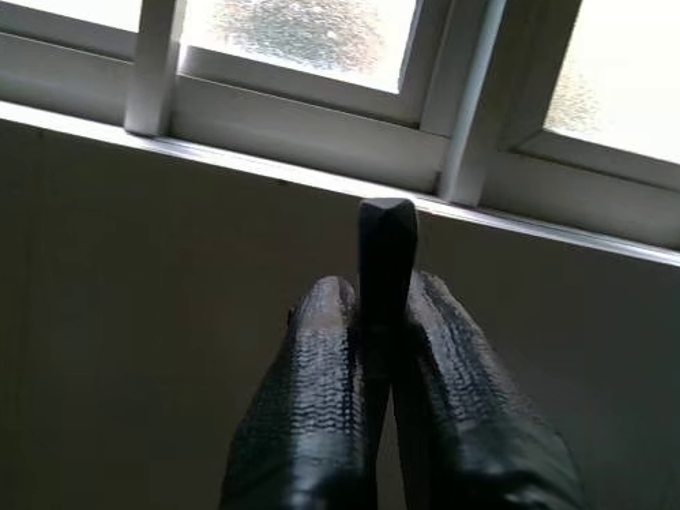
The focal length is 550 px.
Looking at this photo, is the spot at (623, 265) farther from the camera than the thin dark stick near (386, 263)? Yep
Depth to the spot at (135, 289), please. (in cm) Estimated at 28.9 cm.
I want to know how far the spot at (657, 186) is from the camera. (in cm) Around 40.2 cm.
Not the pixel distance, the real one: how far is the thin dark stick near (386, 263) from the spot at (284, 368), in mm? Close to 22 mm.
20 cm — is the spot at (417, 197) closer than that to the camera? Nope
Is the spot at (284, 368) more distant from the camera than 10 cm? Nope
